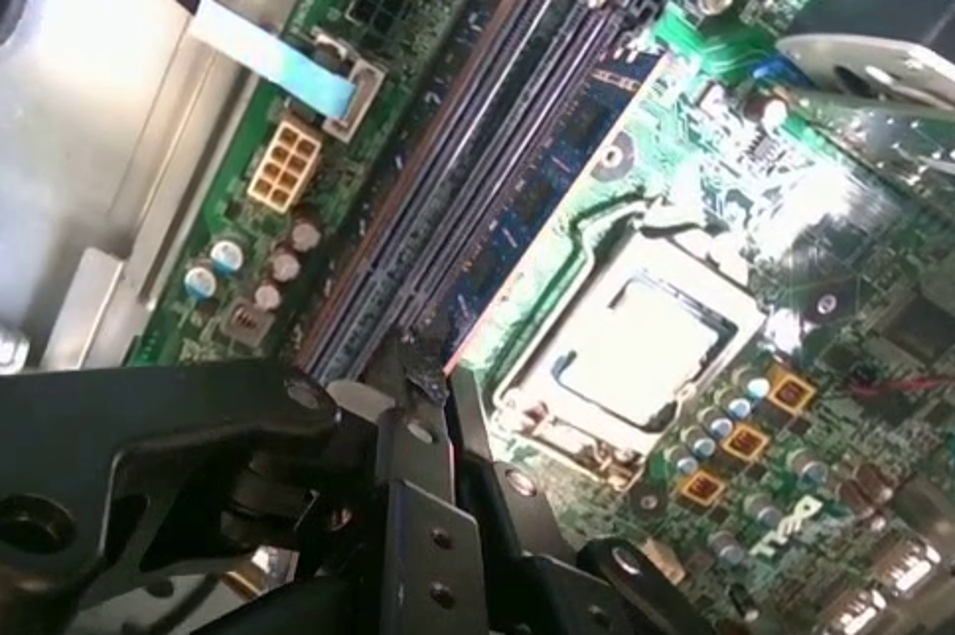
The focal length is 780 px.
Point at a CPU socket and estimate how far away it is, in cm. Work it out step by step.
Pixel: (656, 322)
Opposite edges: (541, 447), (708, 263)
Size in the image = sqrt((708 - 541)**2 + (447 - 263)**2) = 248 px
Physical size ~ 6.6 cm
Distance from the camera = focal length * physical size / size in the image = 780 * 6.6 / 248 = 20.8 cm
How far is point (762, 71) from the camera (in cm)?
17.0
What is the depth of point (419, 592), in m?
0.082
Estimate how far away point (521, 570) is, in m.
0.103
